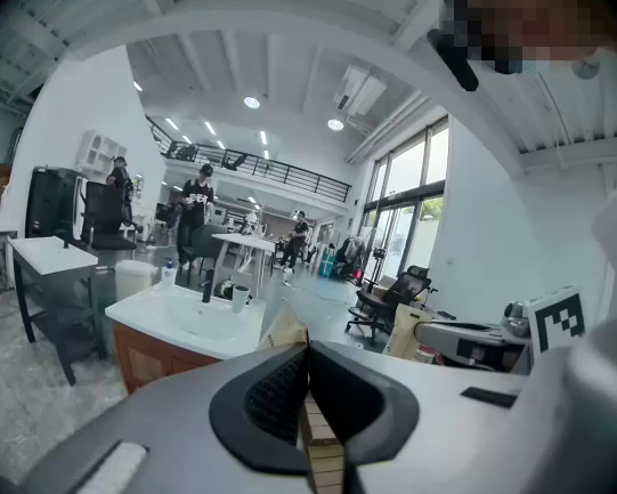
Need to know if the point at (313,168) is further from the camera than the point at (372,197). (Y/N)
Y
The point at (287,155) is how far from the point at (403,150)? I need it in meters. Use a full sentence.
The point at (287,155) lies at a distance from the point at (403,150) of about 4.03 metres.
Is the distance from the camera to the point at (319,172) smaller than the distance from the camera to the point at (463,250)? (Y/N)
N
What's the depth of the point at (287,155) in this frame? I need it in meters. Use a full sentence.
Along the camera's viewing axis, the point at (287,155) is 6.19 metres out.
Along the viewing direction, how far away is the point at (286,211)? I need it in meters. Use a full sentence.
Measured from the camera, the point at (286,211) is 7.20 metres away.
